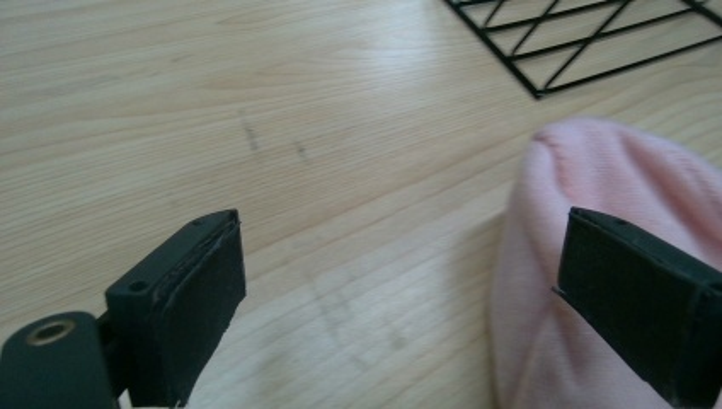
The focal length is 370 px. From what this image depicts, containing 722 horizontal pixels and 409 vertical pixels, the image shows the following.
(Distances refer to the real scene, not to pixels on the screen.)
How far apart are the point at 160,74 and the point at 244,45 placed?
0.170 feet

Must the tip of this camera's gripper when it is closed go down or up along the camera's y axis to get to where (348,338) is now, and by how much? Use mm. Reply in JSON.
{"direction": "down", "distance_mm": 44}

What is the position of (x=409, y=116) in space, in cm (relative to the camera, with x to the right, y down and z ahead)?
(2.7, -4.9, 20.7)

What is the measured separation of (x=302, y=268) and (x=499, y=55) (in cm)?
19.0

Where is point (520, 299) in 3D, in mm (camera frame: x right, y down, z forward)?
(57, 34, 133)

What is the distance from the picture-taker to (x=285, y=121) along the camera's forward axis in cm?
19.8

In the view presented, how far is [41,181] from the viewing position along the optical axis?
168mm

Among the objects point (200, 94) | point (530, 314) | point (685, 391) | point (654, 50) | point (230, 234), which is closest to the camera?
point (685, 391)

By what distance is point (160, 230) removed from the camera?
16.0 centimetres

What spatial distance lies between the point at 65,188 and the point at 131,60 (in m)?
0.089

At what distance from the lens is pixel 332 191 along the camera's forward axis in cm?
17.8

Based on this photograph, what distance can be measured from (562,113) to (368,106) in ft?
0.382

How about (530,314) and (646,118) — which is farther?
(646,118)

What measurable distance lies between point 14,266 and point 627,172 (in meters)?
0.237

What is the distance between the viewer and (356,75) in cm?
22.1

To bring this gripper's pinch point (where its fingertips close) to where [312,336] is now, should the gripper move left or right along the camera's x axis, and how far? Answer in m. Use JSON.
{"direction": "left", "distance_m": 0.029}

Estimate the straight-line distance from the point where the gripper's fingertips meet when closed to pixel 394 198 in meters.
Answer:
0.066

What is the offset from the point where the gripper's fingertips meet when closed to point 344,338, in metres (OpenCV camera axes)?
(-0.016, 0.044, 0.030)

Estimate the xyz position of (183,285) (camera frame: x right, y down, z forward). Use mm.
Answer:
(-33, 15, 67)

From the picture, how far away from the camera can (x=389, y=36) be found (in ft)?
0.801

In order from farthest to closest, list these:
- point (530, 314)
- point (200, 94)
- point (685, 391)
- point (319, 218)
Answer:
1. point (200, 94)
2. point (319, 218)
3. point (530, 314)
4. point (685, 391)

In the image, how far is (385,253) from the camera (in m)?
0.163

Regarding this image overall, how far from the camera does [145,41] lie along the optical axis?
222 mm

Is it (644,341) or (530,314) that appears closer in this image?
(644,341)

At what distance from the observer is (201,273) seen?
0.244ft

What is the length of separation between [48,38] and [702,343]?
0.311 meters

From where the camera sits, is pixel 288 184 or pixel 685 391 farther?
pixel 288 184
